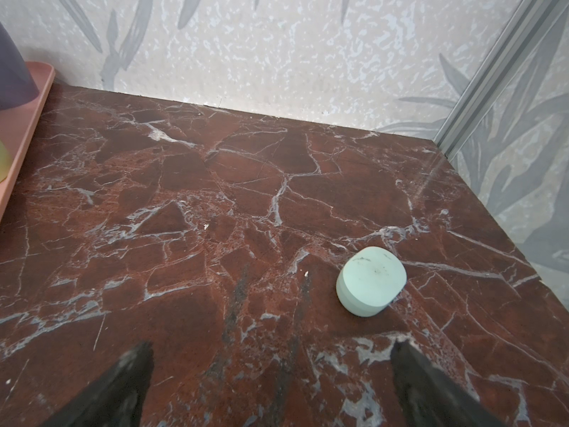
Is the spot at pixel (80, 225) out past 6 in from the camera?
yes
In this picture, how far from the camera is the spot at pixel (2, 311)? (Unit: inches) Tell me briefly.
The camera sees the spot at pixel (2, 311) at a depth of 5.8 in.
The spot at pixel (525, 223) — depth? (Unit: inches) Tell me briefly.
The spot at pixel (525, 223) is at a depth of 13.4 in.
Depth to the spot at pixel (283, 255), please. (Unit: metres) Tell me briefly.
From the lens, the spot at pixel (283, 255) is about 0.221 m away.
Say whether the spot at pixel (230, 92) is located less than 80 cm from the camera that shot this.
yes
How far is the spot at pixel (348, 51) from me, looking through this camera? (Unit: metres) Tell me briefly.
In this image, the depth of the spot at pixel (348, 51) is roughly 0.379 m.
